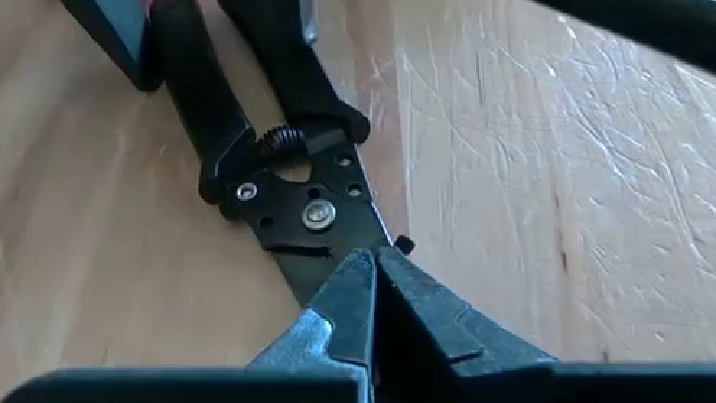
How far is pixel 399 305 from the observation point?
0.266ft

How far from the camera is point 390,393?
89 millimetres

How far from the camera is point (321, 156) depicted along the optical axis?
0.154 m

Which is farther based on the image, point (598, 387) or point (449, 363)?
point (449, 363)

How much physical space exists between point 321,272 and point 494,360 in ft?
0.264

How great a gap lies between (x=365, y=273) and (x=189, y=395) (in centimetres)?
5.6

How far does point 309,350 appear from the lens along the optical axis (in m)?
0.062

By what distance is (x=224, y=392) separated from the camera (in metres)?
0.034

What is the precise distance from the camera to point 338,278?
0.087 metres

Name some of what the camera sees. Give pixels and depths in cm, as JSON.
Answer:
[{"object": "pliers", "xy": [277, 143], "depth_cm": 15.2}]

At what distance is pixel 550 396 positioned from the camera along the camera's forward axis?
0.037 meters

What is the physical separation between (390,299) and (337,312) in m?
0.016

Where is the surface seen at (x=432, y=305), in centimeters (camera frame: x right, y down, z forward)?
(1.2, 1.7, 7.6)

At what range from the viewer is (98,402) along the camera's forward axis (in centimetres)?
3.4

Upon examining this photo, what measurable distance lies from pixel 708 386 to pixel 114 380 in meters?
0.044

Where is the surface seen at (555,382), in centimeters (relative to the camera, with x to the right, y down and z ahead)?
(1.5, 1.4, 3.7)
